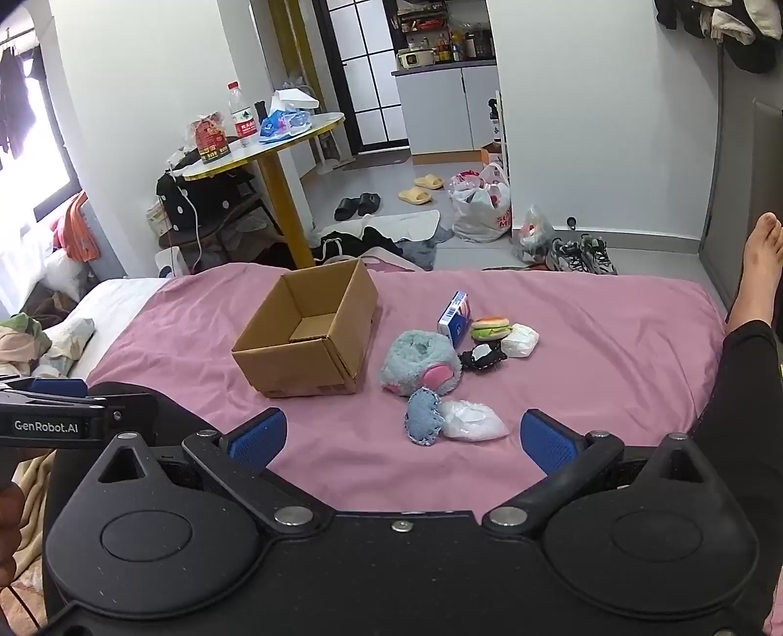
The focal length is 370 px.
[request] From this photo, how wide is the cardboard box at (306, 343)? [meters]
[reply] 0.190
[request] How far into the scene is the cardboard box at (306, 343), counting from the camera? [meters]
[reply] 0.416
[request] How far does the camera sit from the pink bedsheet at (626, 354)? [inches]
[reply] 16.4
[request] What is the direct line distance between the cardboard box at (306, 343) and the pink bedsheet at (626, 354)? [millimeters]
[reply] 408
